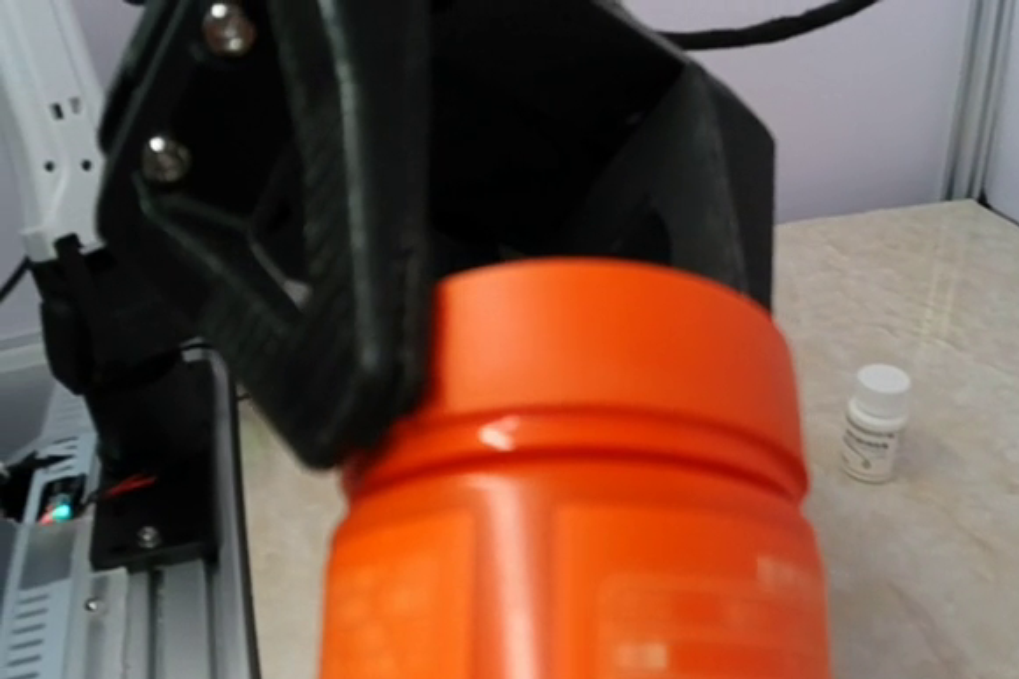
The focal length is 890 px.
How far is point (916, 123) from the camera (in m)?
0.84
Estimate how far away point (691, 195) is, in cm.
13.0
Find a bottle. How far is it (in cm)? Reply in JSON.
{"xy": [879, 404], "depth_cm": 45.3}
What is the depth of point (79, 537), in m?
0.46
